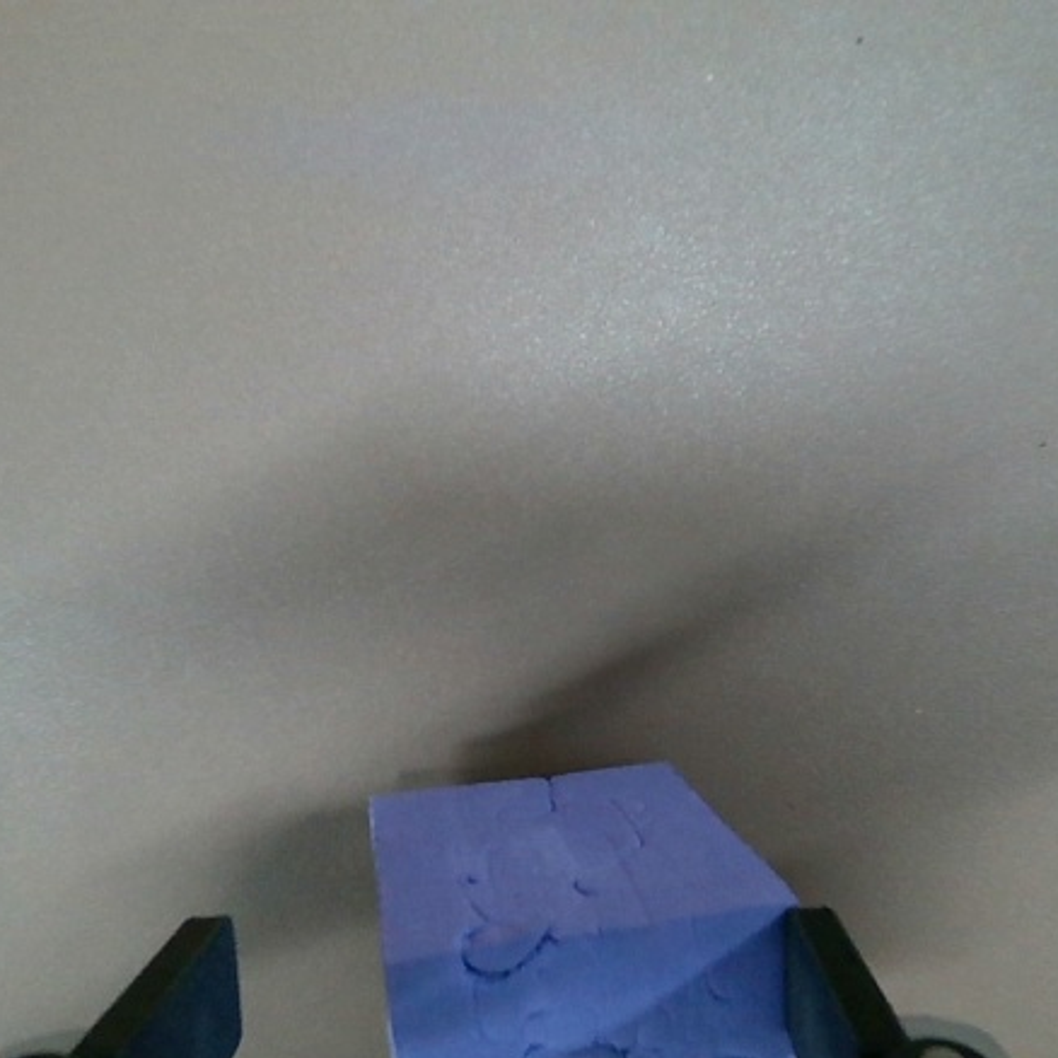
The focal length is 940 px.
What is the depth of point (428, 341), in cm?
18.4
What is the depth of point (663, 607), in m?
0.190
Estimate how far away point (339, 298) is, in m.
0.184
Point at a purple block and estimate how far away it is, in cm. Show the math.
Location: (580, 928)
Edges: (385, 962), (781, 962)
Apparent span = 781 - 385 = 396 px
Real span ≈ 6.0 cm
Depth = focal length × real span / apparent span = 940 × 6.0 / 396 = 14.2 cm
